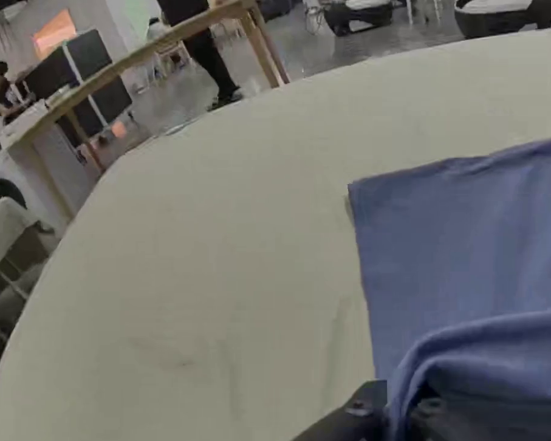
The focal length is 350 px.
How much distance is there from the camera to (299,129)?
65.5cm

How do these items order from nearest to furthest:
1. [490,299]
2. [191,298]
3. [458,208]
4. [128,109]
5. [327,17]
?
[490,299] → [458,208] → [191,298] → [327,17] → [128,109]

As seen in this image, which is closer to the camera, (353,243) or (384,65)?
(353,243)

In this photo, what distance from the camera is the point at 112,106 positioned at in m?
3.722

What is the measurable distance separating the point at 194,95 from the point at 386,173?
382.1 centimetres

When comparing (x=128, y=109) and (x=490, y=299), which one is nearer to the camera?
(x=490, y=299)

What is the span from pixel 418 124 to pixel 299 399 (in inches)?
17.16

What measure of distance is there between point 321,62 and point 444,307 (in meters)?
2.938

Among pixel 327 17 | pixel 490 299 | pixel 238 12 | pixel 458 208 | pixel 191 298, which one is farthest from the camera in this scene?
pixel 327 17

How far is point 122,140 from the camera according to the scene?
12.093ft

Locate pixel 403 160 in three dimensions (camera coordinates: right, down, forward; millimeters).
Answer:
(168, -82, 437)

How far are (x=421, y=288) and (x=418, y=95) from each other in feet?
1.466

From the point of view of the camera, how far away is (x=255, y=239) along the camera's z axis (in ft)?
1.453

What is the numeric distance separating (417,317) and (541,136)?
1.066 feet

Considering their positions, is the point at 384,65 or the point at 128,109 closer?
the point at 384,65

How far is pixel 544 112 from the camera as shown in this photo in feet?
1.290

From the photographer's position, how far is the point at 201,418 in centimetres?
28.3

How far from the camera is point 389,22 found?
3140mm

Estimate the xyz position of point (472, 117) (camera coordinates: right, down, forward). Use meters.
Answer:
(0.292, -0.165, 0.454)

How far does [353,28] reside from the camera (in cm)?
313.3

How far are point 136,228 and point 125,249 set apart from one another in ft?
0.177

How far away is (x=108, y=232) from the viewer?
70.1cm

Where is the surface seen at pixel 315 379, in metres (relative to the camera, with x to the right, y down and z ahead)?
(0.027, 0.130, 0.264)
